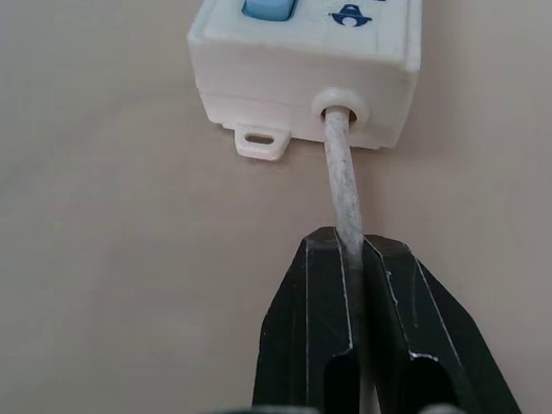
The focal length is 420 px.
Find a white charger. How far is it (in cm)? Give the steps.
Location: (295, 37)
Edges: (192, 57), (419, 57)
Size in the image = 419 − 192 = 227 px
True size ≈ 6.1 cm
Depth = focal length × true size ÷ size in the image = 420 × 6.1 ÷ 227 = 11.3 cm
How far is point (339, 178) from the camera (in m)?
0.102
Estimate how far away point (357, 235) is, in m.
0.089
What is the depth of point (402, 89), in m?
0.111
